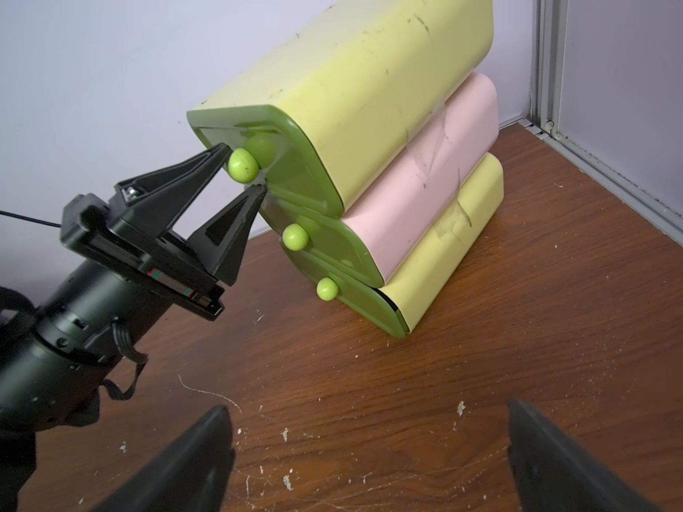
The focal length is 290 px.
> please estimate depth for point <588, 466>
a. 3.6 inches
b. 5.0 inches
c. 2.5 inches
c
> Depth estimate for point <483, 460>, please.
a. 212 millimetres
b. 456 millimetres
a
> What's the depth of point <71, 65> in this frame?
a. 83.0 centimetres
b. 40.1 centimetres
b
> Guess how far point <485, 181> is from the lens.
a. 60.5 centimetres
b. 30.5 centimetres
b
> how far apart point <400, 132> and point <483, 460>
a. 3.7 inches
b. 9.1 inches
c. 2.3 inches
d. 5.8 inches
b
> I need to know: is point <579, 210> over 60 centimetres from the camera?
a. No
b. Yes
a
